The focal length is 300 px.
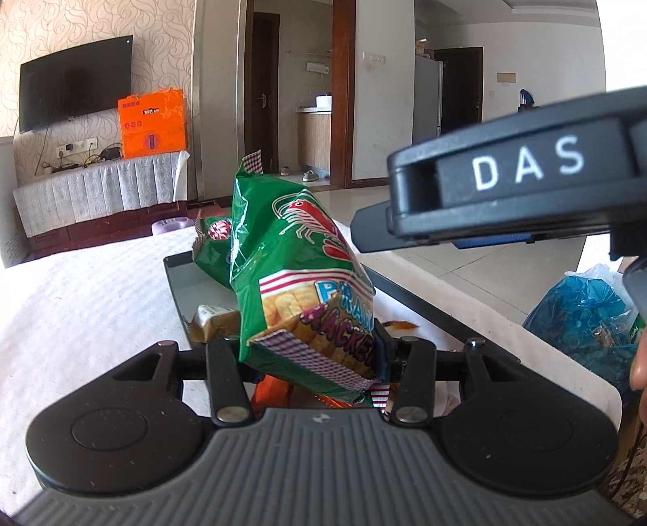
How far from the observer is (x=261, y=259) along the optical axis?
10.9 cm

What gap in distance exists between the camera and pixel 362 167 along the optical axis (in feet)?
9.502

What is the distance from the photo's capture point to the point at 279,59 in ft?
10.482

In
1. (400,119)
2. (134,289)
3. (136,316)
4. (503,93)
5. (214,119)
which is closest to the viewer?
(136,316)

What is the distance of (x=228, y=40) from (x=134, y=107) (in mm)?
962

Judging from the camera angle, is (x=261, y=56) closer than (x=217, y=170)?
No

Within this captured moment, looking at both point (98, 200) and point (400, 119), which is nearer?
point (98, 200)

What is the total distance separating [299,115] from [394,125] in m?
1.315

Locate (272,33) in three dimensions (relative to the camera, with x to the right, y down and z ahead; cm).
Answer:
(-63.7, -271.2, 299.6)

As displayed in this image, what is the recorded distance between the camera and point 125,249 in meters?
0.408

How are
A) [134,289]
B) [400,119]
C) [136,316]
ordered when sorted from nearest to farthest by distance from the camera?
1. [136,316]
2. [134,289]
3. [400,119]

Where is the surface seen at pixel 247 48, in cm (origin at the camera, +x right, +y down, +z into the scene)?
(-58.9, -157.6, 190.2)

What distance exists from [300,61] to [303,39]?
331 mm

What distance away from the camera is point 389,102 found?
9.066ft

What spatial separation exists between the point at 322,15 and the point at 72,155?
3.490 metres

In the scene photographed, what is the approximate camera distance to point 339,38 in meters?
2.337

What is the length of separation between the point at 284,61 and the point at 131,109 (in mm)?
2531

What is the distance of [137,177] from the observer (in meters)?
1.521

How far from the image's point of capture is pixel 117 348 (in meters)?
0.216

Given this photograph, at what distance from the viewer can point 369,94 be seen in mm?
2610

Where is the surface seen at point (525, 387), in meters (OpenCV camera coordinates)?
(0.056, 0.037, 0.063)

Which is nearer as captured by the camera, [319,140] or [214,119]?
[214,119]

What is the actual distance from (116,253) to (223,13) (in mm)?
2266
